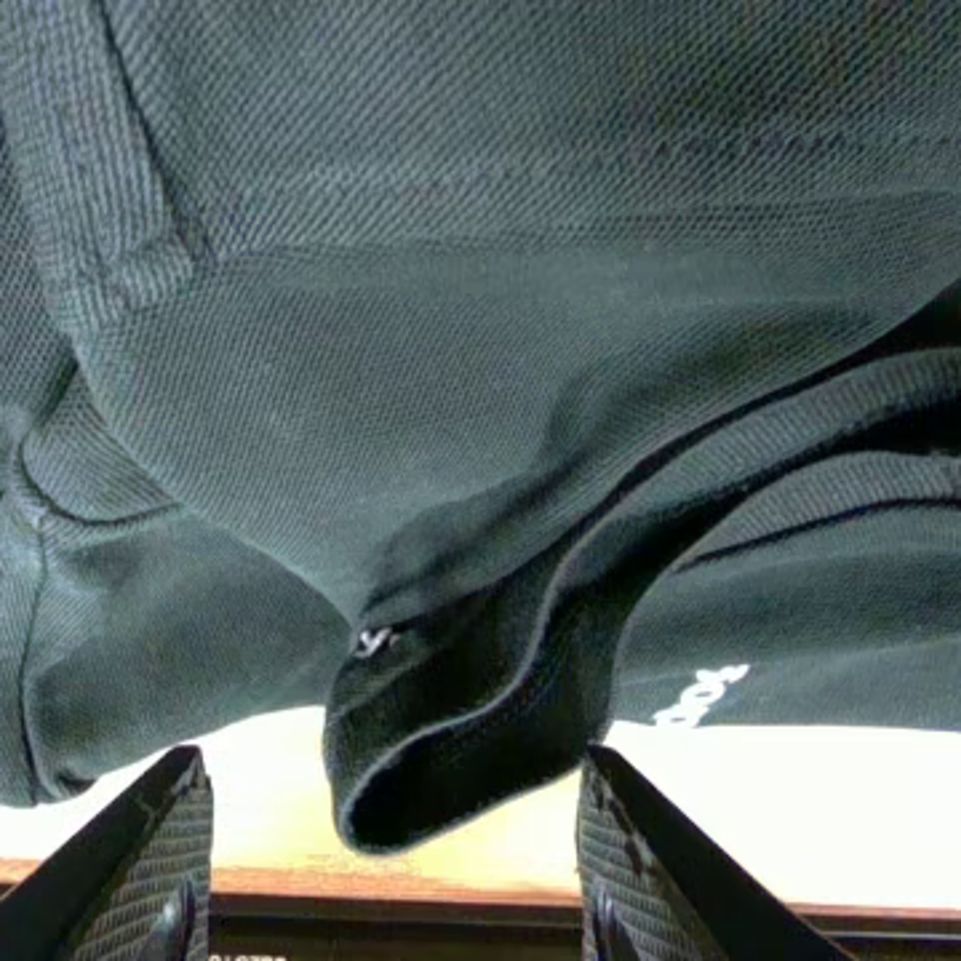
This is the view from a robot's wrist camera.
To line the hand up with the shirt at (481, 321), how far left or right, and how far up or down? Reply in plain English. 0.4 inches to the right and 1.7 inches up in the end effector's frame.
What is the depth gap between the gripper fingertips and the shirt at (481, 321), along the approach direction only? Tell me briefly. About 1.2 inches along the axis.
